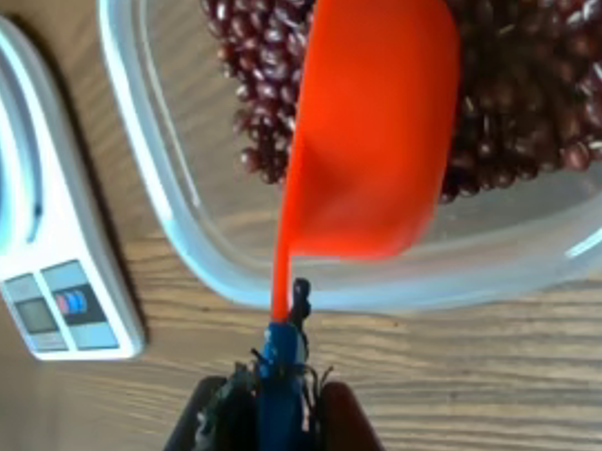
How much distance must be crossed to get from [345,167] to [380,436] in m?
0.18

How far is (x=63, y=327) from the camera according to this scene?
455 millimetres

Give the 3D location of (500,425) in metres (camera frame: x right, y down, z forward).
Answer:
(0.065, 0.065, 0.243)

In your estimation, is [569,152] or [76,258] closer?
[569,152]

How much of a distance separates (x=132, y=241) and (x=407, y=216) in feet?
0.90

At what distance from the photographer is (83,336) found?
0.44m

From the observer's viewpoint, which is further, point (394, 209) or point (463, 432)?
point (463, 432)

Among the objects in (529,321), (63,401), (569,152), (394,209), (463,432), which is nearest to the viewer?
(394,209)

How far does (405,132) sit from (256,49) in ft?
0.28

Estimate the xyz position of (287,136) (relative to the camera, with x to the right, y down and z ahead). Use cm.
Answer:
(-0.4, -2.6, 21.1)

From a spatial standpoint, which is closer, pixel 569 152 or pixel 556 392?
pixel 569 152

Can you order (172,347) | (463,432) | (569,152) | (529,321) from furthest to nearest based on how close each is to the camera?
1. (172,347)
2. (463,432)
3. (529,321)
4. (569,152)

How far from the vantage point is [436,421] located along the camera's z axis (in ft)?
0.87

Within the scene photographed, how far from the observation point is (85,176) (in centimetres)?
39.8

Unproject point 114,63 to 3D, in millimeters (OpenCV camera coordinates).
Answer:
(-55, -48, 210)

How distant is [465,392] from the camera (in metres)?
0.25

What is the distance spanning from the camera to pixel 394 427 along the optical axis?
282 millimetres

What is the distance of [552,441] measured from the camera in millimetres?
230

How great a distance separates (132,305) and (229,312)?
8.5 centimetres

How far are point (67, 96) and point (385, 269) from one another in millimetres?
295

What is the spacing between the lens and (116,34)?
20.7cm

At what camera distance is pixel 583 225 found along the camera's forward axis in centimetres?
12.1

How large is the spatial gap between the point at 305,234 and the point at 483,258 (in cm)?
3.5
